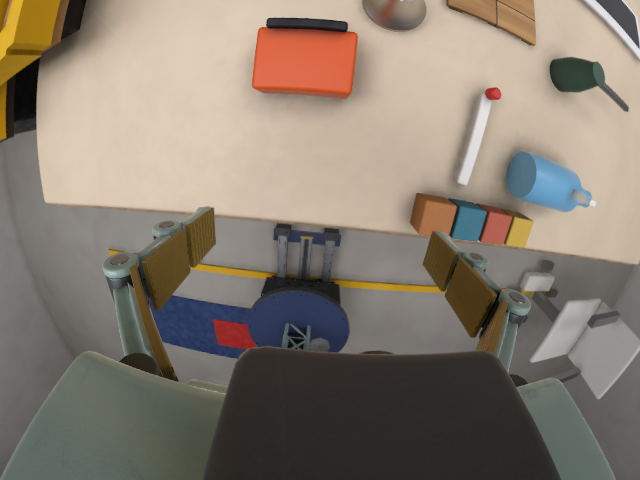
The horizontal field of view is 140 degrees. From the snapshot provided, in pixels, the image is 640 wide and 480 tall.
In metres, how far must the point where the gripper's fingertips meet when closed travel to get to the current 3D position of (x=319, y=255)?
1.099

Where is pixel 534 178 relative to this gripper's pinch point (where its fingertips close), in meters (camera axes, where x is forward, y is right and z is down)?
(0.096, 0.330, -0.092)

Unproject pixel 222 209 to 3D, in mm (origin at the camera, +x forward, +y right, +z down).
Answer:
(421, -165, -52)

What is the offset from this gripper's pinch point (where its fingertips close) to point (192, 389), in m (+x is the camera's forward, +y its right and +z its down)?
(-0.168, -0.025, 0.029)

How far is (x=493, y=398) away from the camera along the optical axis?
19 mm

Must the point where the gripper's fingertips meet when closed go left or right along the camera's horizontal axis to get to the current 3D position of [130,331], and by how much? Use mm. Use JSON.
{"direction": "left", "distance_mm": 77}

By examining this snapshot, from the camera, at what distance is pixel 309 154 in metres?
0.381

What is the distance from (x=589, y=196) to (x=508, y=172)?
0.731 ft

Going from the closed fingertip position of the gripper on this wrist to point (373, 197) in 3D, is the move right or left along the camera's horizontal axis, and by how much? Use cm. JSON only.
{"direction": "right", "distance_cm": 8.3}

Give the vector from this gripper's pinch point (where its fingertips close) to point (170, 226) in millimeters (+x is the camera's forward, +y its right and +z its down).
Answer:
(-55, -99, -6)

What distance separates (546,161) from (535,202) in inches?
2.87

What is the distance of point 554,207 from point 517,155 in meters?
0.119

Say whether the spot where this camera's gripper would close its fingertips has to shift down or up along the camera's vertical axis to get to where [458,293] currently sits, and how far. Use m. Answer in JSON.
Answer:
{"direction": "down", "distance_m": 0.038}

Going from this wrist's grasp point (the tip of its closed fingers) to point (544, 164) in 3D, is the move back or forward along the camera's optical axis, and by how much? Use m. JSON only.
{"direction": "forward", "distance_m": 0.090}

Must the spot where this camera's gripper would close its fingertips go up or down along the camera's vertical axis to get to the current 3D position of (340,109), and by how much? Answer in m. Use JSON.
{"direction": "up", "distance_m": 0.189}

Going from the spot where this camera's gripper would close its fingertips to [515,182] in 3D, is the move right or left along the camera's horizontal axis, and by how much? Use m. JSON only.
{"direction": "right", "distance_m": 0.329}

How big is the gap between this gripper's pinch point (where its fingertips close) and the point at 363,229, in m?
0.269

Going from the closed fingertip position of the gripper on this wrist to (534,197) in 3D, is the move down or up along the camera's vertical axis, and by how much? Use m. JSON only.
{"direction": "up", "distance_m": 0.066}

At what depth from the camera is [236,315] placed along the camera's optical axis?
58.18 inches

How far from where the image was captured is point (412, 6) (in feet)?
0.796
